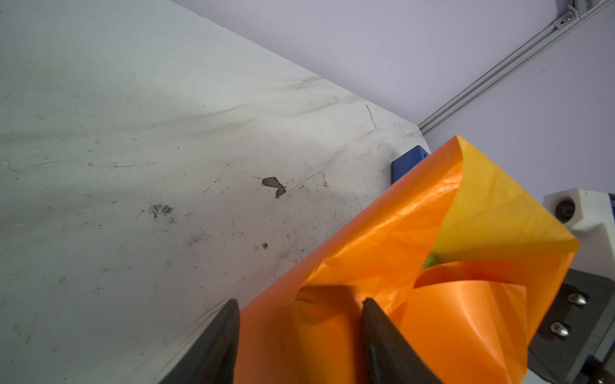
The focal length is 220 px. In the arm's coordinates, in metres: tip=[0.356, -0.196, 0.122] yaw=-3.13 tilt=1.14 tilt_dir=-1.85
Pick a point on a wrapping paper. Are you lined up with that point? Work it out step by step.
Wrapping paper: at (466, 308)
Going straight down, the gripper lands at: (301, 312)
Offset right in the picture ≈ 0.078 m
Offset up in the picture ≈ 0.002 m
Picture right, in the arm's axes = (cos(yaw), sin(yaw)) = (cos(-3.13), sin(-3.13)) = (-1.000, -0.012)
Picture up, in the arm's axes = (-sin(yaw), cos(yaw)) = (0.012, -1.000)
Move = offset right × picture right + offset up × picture up = 0.078 × (-1.000, -0.012) + 0.002 × (0.012, -1.000) = (-0.078, -0.003) m
Target = tip + move = (0.356, -0.196) + (-0.078, -0.003) = (0.278, -0.199) m
Distance to move = √((-0.078)² + (-0.003)²) = 0.078 m
Lined up (within 0.02 m)? 0.078 ≥ 0.02, so no
